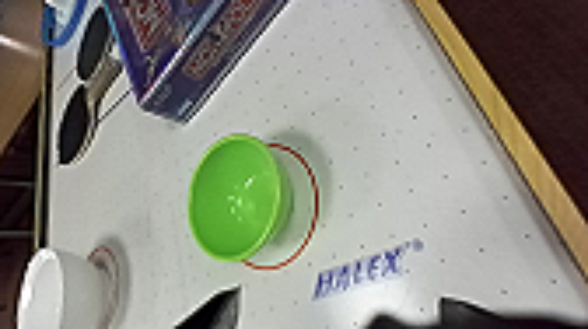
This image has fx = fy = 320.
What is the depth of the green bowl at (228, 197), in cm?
31.6
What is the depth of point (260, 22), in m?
0.351
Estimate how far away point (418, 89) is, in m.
0.244
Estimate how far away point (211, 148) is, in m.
0.296
